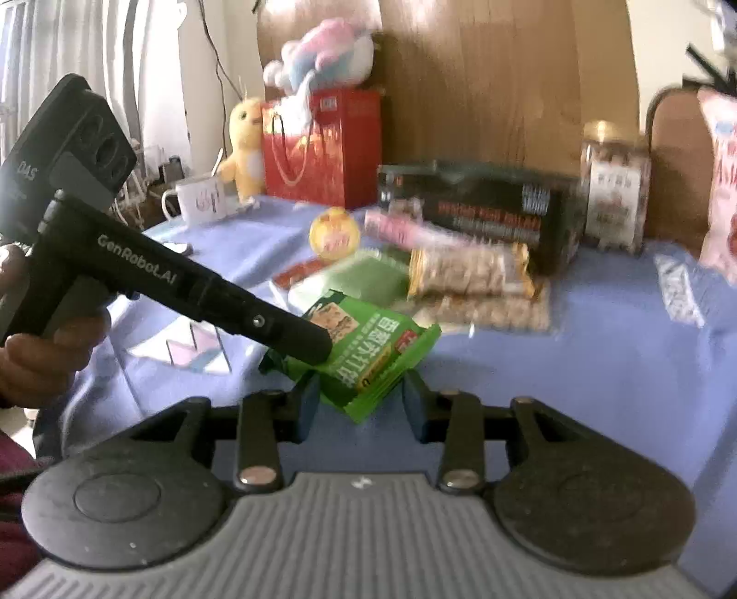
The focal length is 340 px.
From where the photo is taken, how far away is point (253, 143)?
23.68 inches

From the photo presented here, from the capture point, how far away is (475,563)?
0.033m

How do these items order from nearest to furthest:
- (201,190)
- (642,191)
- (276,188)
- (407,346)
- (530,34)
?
(407,346) → (642,191) → (530,34) → (201,190) → (276,188)

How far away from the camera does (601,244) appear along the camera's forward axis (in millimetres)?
329

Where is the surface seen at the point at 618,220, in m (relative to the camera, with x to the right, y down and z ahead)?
(0.299, -0.085, 0.305)

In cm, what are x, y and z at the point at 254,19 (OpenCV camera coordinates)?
(-25.1, -66.7, 60.2)

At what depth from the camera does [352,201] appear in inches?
20.94

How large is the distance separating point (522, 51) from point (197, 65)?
0.752m

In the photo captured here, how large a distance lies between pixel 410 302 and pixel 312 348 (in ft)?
0.396

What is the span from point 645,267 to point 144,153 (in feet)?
3.939

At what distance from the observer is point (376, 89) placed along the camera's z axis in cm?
53.1

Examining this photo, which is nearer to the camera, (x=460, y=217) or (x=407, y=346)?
(x=407, y=346)

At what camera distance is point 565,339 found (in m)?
0.191

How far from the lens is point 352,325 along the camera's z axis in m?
0.165

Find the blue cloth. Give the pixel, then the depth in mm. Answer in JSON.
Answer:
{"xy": [599, 368], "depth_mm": 162}

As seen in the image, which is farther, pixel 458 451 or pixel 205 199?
pixel 205 199

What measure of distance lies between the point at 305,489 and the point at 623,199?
0.417 metres

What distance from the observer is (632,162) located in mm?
273
